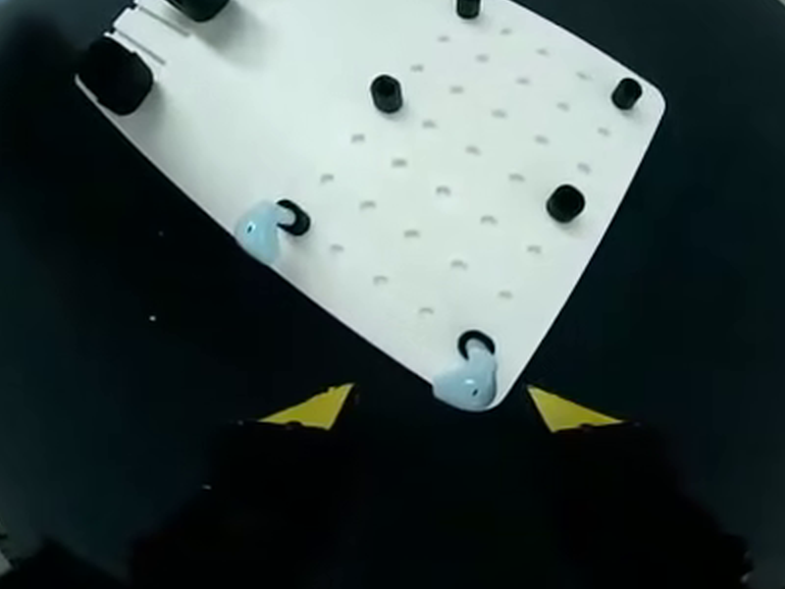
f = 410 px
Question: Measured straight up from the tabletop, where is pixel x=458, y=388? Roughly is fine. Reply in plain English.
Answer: Pixel x=458, y=388 is 38 mm above the tabletop.

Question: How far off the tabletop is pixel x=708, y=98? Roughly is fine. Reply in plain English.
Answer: Pixel x=708, y=98 is 0 mm above the tabletop.

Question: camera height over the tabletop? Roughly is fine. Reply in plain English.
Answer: The lens's height over the tabletop is 155 mm.

